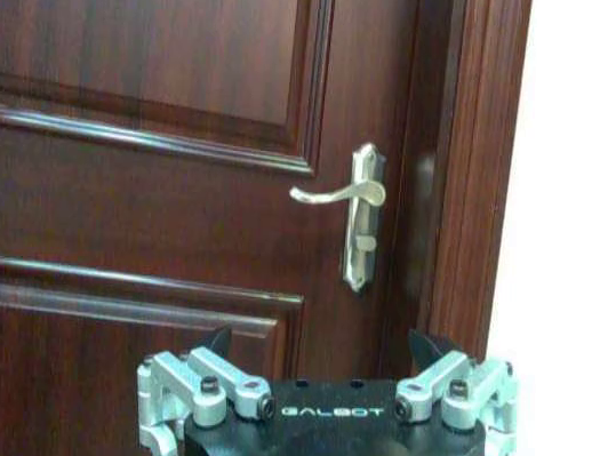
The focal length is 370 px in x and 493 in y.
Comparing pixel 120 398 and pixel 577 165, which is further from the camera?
pixel 120 398

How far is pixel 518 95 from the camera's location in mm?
390

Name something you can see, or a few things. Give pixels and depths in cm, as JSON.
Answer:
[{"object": "dark wooden door", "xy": [160, 108], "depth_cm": 46.2}]

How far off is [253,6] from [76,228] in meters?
0.30

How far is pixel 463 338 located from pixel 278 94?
310 mm

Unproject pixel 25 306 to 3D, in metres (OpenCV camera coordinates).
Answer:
(-0.349, 0.074, 0.465)

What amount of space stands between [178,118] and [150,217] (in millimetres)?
101

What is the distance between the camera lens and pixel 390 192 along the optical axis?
0.50 m

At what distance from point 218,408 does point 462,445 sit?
7.9 centimetres

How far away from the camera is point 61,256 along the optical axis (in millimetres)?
464

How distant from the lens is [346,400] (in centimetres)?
13.4

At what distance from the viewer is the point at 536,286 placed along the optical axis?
43.4 cm

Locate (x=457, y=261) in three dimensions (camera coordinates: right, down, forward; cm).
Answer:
(16.6, 2.6, 40.3)

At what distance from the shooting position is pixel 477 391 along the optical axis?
0.425 feet

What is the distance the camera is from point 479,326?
405mm

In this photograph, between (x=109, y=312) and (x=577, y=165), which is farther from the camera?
(x=109, y=312)

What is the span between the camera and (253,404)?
0.13 meters
